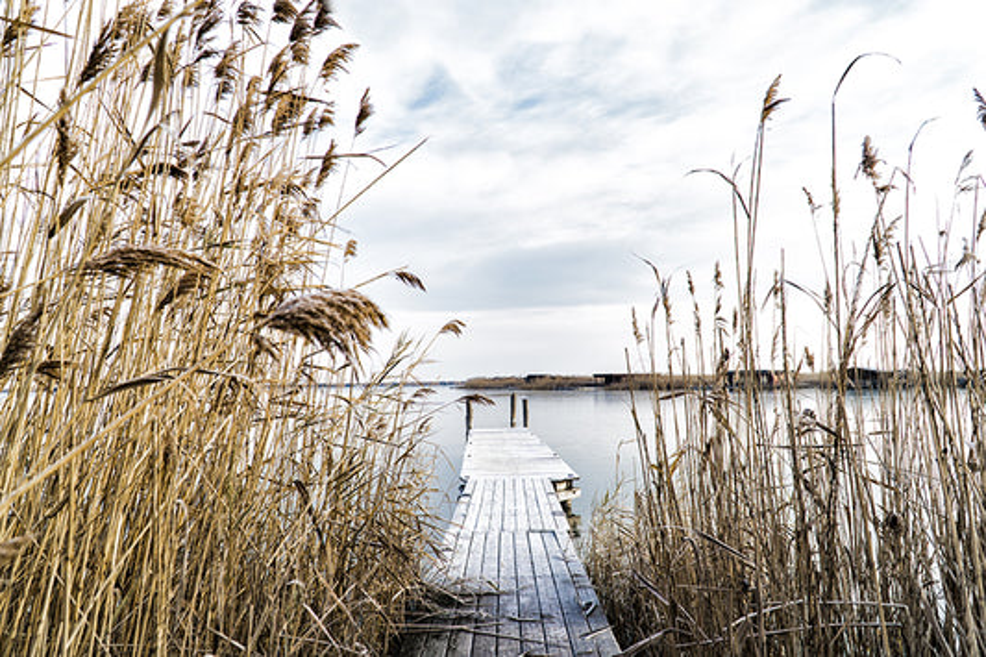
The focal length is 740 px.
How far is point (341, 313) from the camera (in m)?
1.326
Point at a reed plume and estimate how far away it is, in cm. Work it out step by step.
Location: (330, 321)
Endpoints: (269, 315), (385, 326)
Span in the image = sqrt((385 - 269)^2 + (326 - 315)^2) = 117 px
Real span: about 21.0 cm
Distance = focal length * real span / span in the image = 740 * 21.0 / 117 = 132.8 cm
